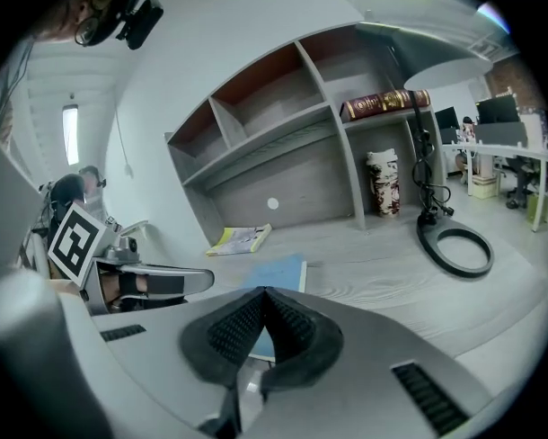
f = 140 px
Would the spot at pixel column 375, row 114 be more than 5.5 inches from the camera in this shot? Answer yes or no. yes
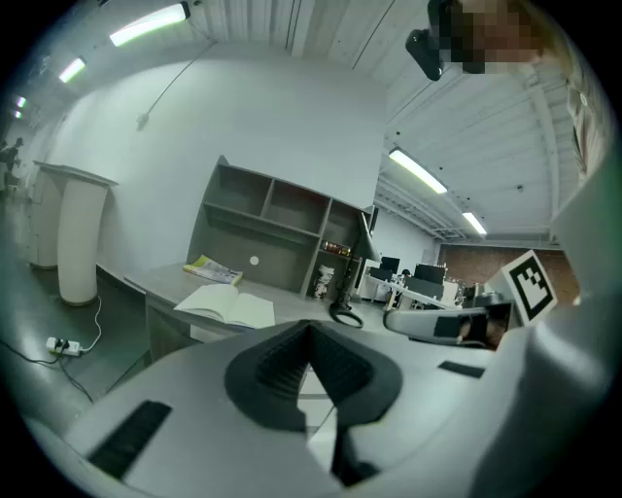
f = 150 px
Would the spot at pixel column 408, row 209 be more than 100 inches from the camera in this shot? Answer yes or no. yes
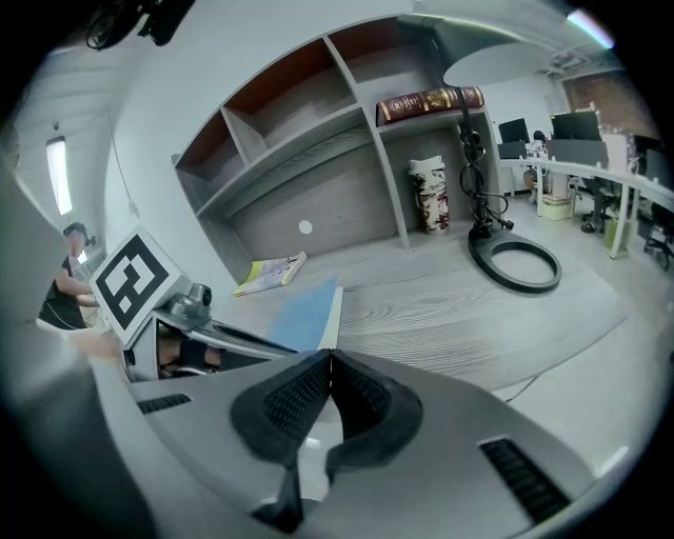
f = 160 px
Would the spot at pixel column 456, row 219 be more than 40 inches from the camera in this shot? Answer yes or no. no
